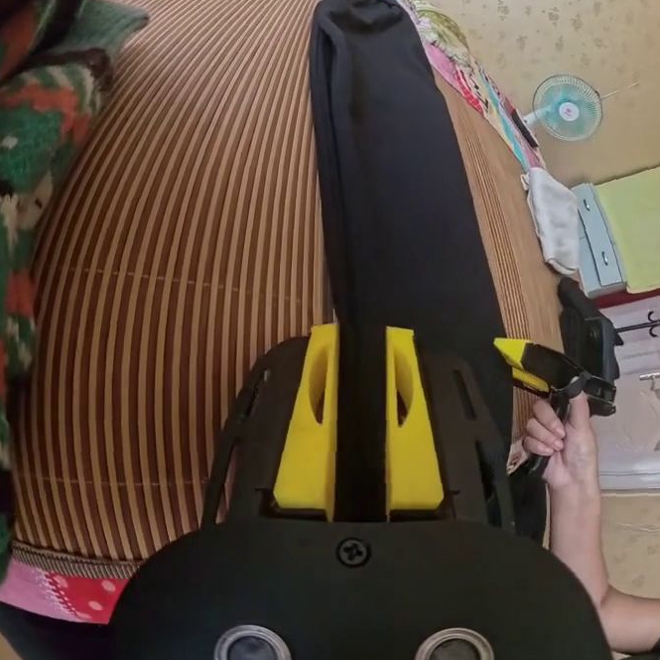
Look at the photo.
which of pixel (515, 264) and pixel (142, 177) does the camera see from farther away pixel (515, 264)
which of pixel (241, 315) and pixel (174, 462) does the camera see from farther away pixel (241, 315)
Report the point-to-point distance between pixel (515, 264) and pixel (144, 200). 23.7 inches
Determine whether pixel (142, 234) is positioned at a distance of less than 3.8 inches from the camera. nope
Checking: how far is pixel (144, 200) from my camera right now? 5.7 inches
